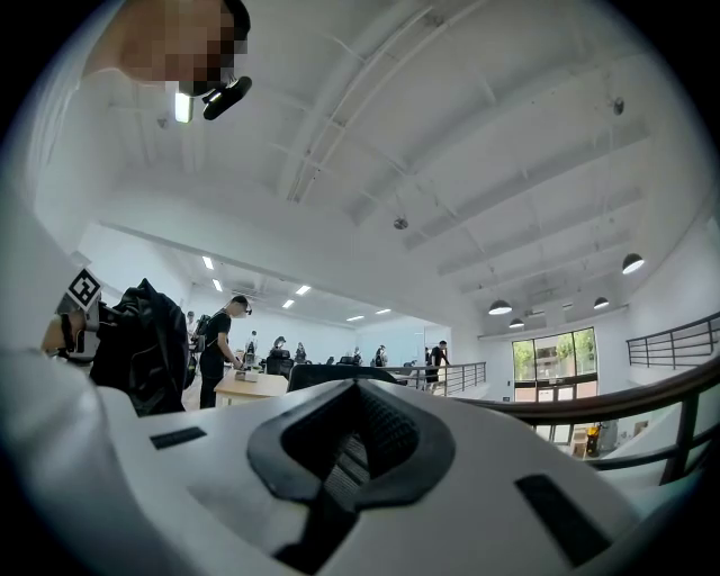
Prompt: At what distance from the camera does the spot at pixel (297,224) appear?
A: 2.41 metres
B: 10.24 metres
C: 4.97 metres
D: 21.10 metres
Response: A: 2.41 metres

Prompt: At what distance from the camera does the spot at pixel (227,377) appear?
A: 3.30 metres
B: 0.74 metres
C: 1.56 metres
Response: C: 1.56 metres

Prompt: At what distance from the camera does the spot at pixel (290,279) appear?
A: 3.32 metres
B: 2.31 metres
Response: B: 2.31 metres

